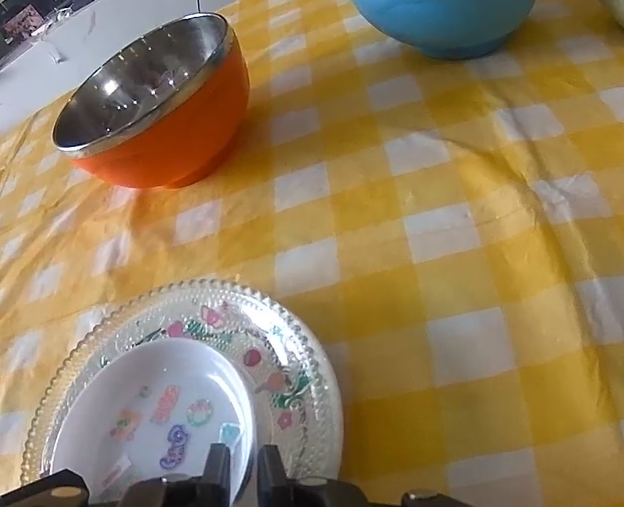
Can you tell how far the orange steel bowl located at 170,132 is from the camera? [cm]
Answer:
24.1 centimeters or so.
Which object, the point at 386,419 or the point at 323,309, has more distance to the camera?
Answer:
the point at 323,309
Which is further into the scene, the point at 251,58 or the small white dish located at 164,415?
Answer:
I'd go with the point at 251,58.
Next, the distance between the point at 429,46 and the small white dish located at 164,415. [cm]
Answer:
23.4 centimeters or so.
Give me the range from the camera to the point at 139,121. [cm]
Answer:
I'd estimate 23.0 centimeters.
From the viewpoint of this shot, is the point at 476,7 under 11 centimeters away? True or false?
Answer:
False.
Tell me the distance from the viewpoint to the point at 429,46. [cm]
Answer:
Around 26.5 centimeters.
The point at 482,203 is how far from the camera? [cm]
Answer:
20.7 centimeters or so.
